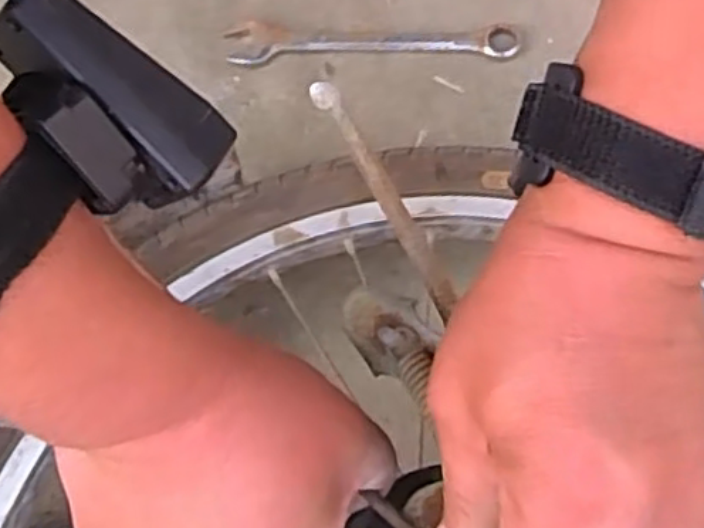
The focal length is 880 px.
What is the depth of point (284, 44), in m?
0.58
